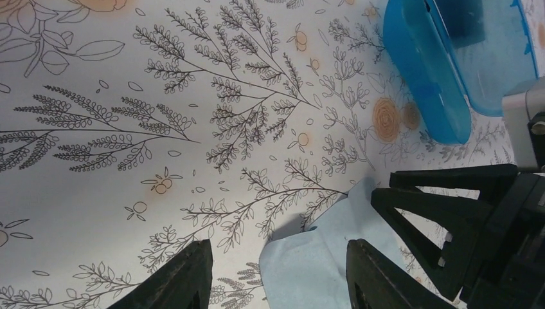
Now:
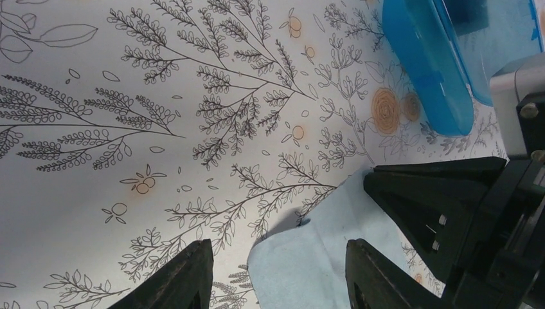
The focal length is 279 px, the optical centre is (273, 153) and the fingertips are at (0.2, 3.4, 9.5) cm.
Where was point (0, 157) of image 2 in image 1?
[39, 158]
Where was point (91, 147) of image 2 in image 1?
[116, 150]
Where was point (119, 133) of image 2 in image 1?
[141, 138]
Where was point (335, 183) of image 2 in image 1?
[337, 188]
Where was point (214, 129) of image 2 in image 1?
[226, 135]
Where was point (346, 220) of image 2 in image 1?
[350, 227]
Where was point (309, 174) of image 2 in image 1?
[313, 178]
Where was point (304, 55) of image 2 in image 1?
[309, 67]
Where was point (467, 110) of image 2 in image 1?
[465, 119]
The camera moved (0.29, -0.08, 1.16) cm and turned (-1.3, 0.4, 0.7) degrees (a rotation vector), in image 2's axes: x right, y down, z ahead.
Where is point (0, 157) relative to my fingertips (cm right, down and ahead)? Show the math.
Same point in image 1: (39, 158)
Lens distortion: small
Corrected for the turn = (39, 158) rotated by (1.3, -0.4, -0.7) degrees = (36, 155)
Parallax in x = 36 - 0 = 36 px
Pixels from centre = 36 - 273 = -237 px
Depth = (focal length · move right - pixels from centre · move ahead) / parallax = (279 · 0.29 - (-237) · 1.16) / 36 = (80.91 - (-274.92)) / 36 = 355.83 / 36 = 9.9 cm
Right of the camera = (x - centre x) · depth / focal length = (0 - 273) · 9.9 / 279 = -9.7 cm
Down from the camera = (y - centre y) · depth / focal length = (157 - 153) · 9.9 / 279 = 0.1 cm
From the fingertips = (right, down, depth) - fingertips = (-9.7, 0.1, 9.9) - (0.2, 3.4, 9.5) = (-9.9, -3.3, 0.4) cm
Between the fingers? no
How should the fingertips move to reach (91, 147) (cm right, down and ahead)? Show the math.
Same point in image 1: (116, 150)
Lens distortion: small
Corrected for the turn = (116, 150) rotated by (1.3, -0.4, -0.7) degrees = (113, 146)
Parallax in x = 113 - 91 = 22 px
Pixels from centre = 113 - 273 = -160 px
Depth = (focal length · move right - pixels from centre · move ahead) / parallax = (279 · 0.29 - (-160) · 1.16) / 22 = (80.91 - (-185.6)) / 22 = 266.51 / 22 = 12.1 cm
Right of the camera = (x - centre x) · depth / focal length = (91 - 273) · 12.1 / 279 = -7.9 cm
Down from the camera = (y - centre y) · depth / focal length = (147 - 153) · 12.1 / 279 = -0.3 cm
From the fingertips = (right, down, depth) - fingertips = (-7.9, -0.3, 12.1) - (0.2, 3.4, 9.5) = (-8.1, -3.7, 2.6) cm
Between the fingers? no
